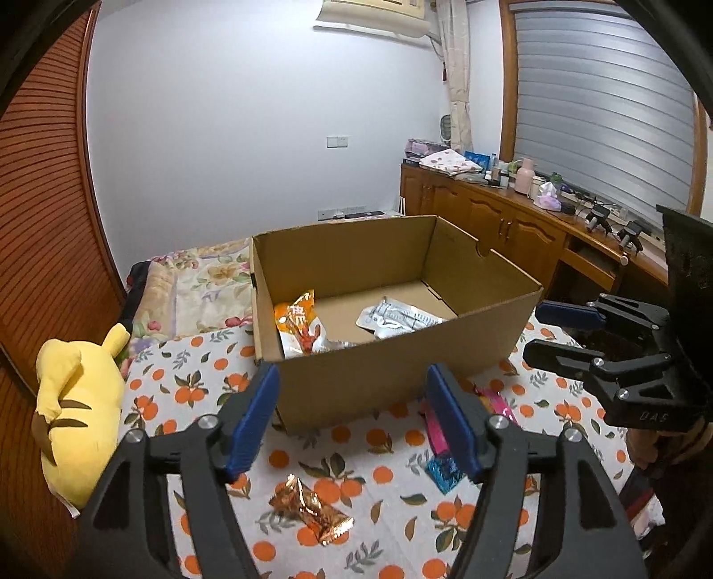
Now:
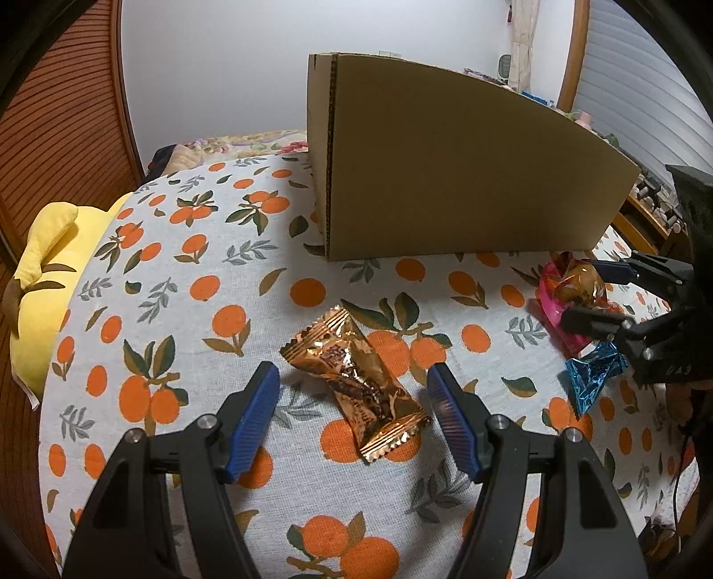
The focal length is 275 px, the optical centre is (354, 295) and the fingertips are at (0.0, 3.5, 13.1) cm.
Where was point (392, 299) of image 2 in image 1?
[328, 459]
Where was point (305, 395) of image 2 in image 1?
[285, 517]
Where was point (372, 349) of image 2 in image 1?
[315, 495]
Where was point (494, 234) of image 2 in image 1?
[407, 384]
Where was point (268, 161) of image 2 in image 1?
[235, 336]
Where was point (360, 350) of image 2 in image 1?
[308, 498]
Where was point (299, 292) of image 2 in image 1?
[274, 460]
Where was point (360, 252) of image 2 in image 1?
[307, 426]
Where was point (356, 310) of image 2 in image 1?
[307, 468]
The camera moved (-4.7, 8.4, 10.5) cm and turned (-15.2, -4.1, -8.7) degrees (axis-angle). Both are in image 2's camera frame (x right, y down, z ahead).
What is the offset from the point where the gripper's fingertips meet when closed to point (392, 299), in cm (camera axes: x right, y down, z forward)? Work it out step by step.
Match in image 1: (328, 459)
Lens distortion: too large to triangulate
Depth by eye ~ 15.7 cm
Right of the camera = (x - centre x) * depth / focal length = (392 - 354) * 15.7 / 275 = 2.2 cm
Down from the camera = (y - centre y) * depth / focal length = (299 - 295) * 15.7 / 275 = 0.2 cm
From the fingertips = (right, down, depth) - fingertips = (2.2, 0.2, 15.7) - (0.0, 3.5, 13.1) = (2.2, -3.3, 2.6) cm
Between the fingers? no
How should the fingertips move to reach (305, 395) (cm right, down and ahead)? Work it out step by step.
Match in image 1: (285, 517)
Lens distortion: too large to triangulate
Depth by eye ~ 11.7 cm
Right of the camera ~ -2.2 cm
Down from the camera ~ 4.5 cm
From the fingertips = (right, down, depth) - fingertips = (-2.2, 4.5, 11.7) - (0.0, 3.5, 13.1) = (-2.2, 1.0, -1.4) cm
Between the fingers? maybe
